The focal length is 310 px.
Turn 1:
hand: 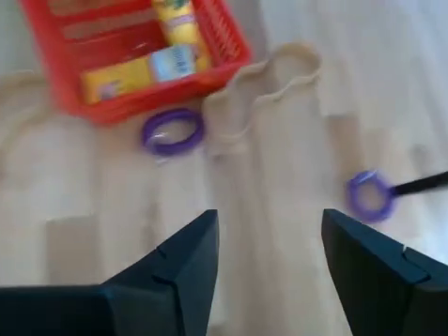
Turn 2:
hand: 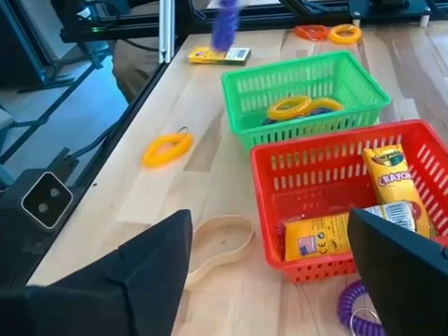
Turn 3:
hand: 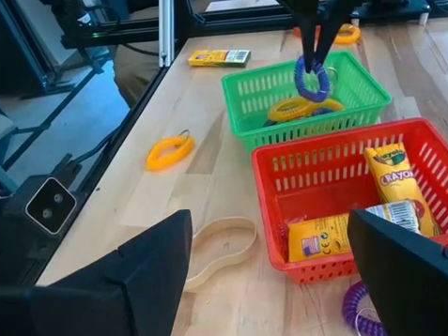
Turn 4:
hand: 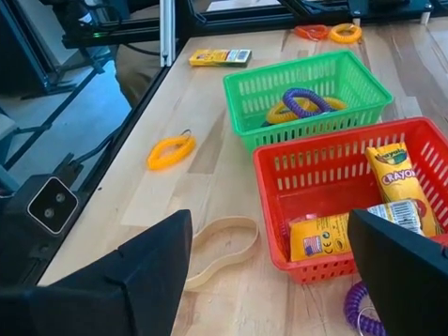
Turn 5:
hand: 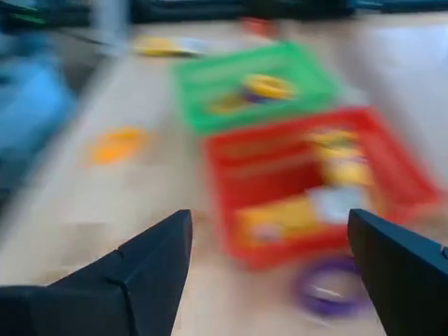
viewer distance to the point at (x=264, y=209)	0.246 m.
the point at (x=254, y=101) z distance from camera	0.312 m.
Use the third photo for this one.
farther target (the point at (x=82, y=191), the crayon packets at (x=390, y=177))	The point at (x=82, y=191).
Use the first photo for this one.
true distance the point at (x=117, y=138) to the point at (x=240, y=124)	0.113 m.
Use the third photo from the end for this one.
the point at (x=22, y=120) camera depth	2.260 m.
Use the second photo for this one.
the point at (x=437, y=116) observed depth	0.325 m.
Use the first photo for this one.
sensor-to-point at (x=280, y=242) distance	0.268 m.
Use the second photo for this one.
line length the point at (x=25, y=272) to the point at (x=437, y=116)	0.448 m.
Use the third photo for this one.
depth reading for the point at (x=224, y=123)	0.387 m.
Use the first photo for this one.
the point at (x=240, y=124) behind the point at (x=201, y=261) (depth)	0.218 m.
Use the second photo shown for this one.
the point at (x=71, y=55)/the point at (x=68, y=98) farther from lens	The point at (x=71, y=55).
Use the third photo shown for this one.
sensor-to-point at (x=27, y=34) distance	2.438 m.
